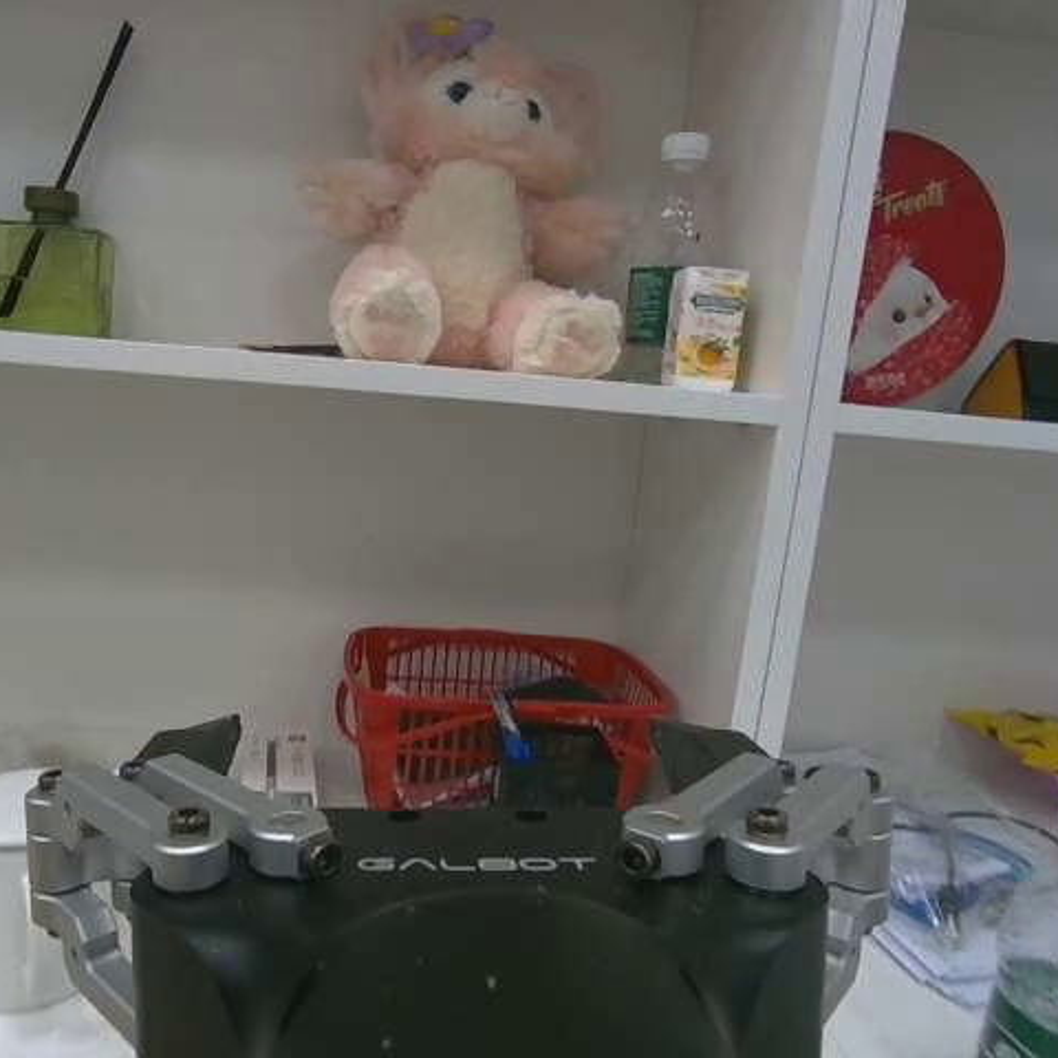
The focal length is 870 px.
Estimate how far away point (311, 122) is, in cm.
70.2
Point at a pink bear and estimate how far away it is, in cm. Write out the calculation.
Position in the image: (481, 236)
Edges: (304, 189), (591, 200)
Span in the image = √((591 − 304)² + (200 − 189)²) = 287 px
Real span ≈ 21.4 cm
Distance = focal length × real span / span in the image = 870 × 21.4 / 287 = 64.9 cm
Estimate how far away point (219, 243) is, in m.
0.72
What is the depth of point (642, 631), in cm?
74.2
